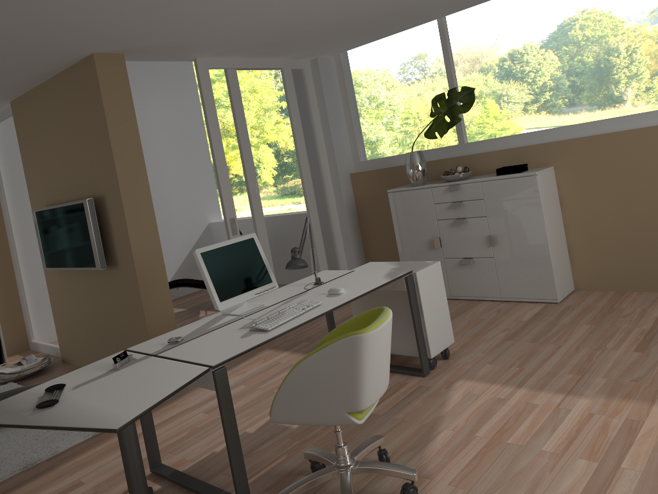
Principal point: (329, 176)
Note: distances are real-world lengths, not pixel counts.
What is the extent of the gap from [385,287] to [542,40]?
2.65 m

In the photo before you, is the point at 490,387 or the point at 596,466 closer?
the point at 596,466

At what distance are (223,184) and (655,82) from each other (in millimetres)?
3673

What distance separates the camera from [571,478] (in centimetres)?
238

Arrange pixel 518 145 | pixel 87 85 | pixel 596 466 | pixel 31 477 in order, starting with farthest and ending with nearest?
pixel 518 145
pixel 87 85
pixel 31 477
pixel 596 466

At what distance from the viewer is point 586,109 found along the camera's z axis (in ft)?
15.5

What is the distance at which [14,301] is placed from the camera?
20.8ft

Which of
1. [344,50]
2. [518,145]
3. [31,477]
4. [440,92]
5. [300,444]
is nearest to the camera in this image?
[300,444]

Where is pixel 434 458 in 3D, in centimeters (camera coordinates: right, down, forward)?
(51, 135, 271)

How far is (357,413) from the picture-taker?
2.32m

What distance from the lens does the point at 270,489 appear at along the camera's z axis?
107 inches

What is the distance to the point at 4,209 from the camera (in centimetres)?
630

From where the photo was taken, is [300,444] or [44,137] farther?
[44,137]

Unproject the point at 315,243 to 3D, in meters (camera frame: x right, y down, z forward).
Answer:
(-0.14, 0.70, 5.98)

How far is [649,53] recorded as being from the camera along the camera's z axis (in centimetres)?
436

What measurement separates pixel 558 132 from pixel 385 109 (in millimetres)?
1860

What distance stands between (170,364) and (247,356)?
2.21 meters

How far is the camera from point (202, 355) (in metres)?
2.69

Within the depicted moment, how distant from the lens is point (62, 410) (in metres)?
2.31

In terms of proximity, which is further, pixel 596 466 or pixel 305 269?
pixel 305 269

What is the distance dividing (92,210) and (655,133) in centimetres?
442

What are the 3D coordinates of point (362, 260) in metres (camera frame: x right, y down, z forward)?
(0.37, 0.95, 6.38)

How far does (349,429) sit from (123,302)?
231cm
